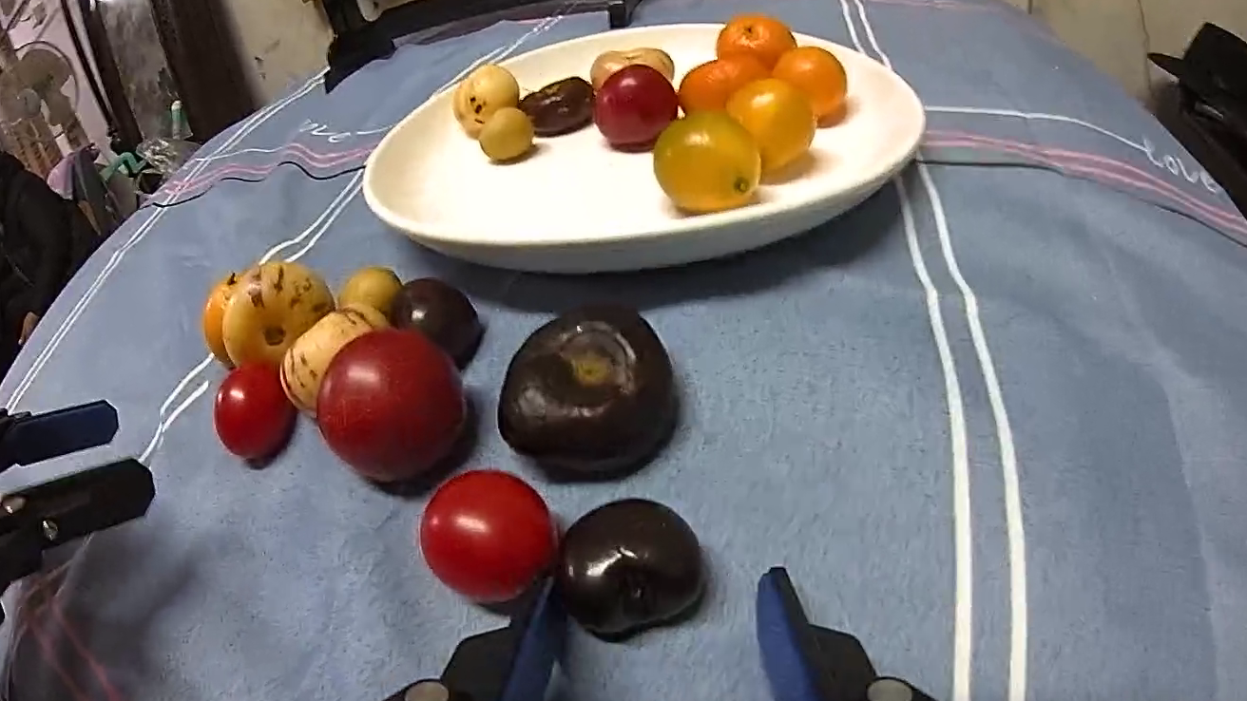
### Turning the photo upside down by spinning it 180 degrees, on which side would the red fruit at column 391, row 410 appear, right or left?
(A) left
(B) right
B

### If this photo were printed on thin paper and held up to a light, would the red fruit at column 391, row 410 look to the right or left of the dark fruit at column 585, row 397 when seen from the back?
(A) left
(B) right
B

